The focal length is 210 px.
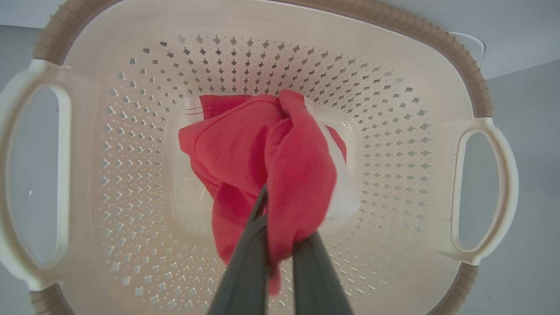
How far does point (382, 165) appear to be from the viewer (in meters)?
0.197

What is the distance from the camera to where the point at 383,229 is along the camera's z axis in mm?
192

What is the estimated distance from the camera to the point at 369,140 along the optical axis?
20.8 cm

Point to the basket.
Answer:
(384, 83)

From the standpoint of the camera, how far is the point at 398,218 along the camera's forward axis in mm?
186

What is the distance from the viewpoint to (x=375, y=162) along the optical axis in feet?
0.664
